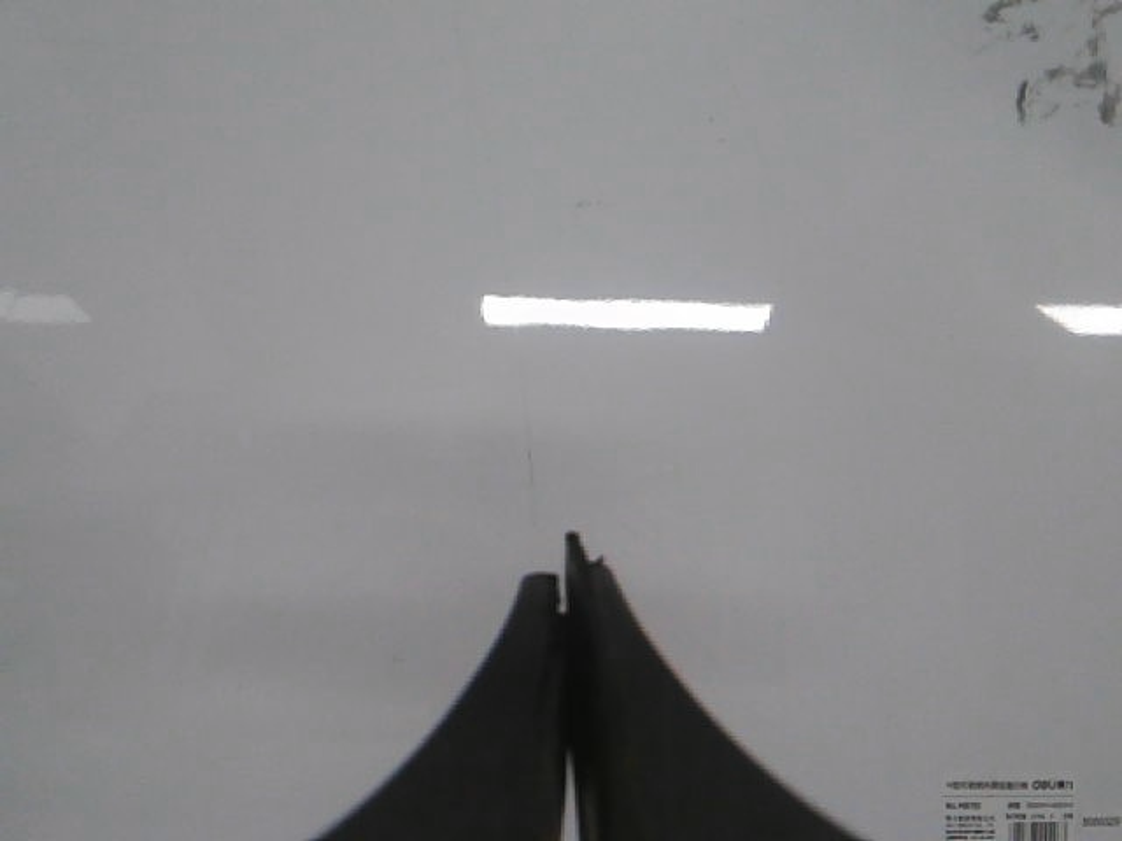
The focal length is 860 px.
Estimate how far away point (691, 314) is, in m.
0.311
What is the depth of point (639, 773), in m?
0.069
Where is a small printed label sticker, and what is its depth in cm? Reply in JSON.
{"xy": [1031, 810], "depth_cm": 30.2}
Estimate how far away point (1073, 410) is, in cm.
30.7
